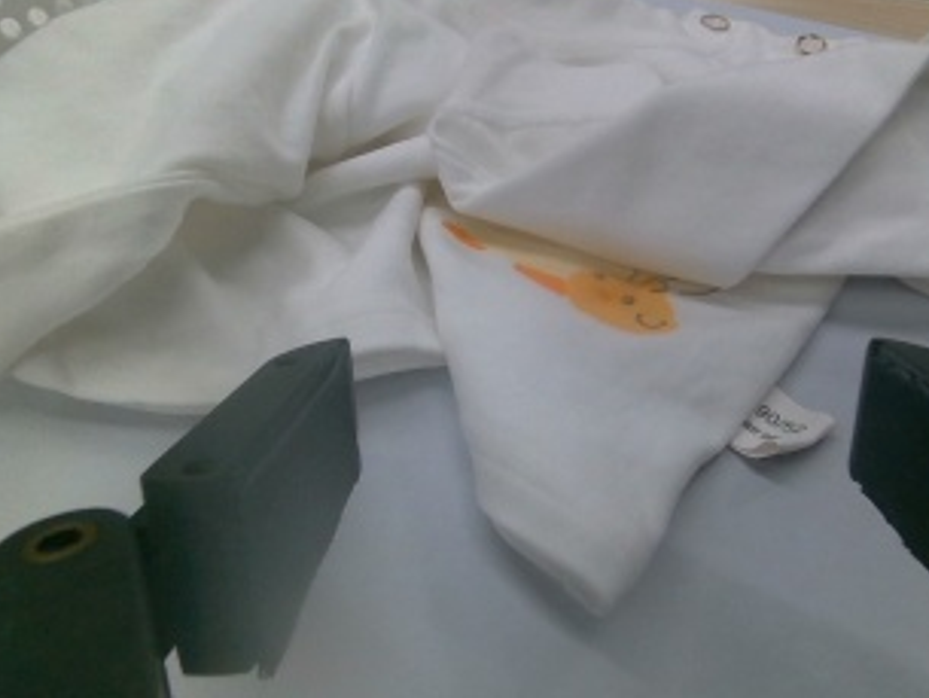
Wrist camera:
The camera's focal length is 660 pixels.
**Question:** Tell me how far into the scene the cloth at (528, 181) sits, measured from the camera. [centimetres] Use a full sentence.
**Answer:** Relative to the camera, the cloth at (528, 181) sits at a depth of 18.8 cm.

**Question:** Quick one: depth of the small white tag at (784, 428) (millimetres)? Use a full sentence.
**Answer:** The small white tag at (784, 428) lies at roughly 159 mm from the camera.

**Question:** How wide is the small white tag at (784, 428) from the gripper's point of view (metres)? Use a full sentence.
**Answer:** Width-wise, the small white tag at (784, 428) comes in at 0.015 m.

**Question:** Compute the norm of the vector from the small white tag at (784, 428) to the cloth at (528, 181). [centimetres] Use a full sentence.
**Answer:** The actual distance between the small white tag at (784, 428) and the cloth at (528, 181) is close to 9.5 cm.

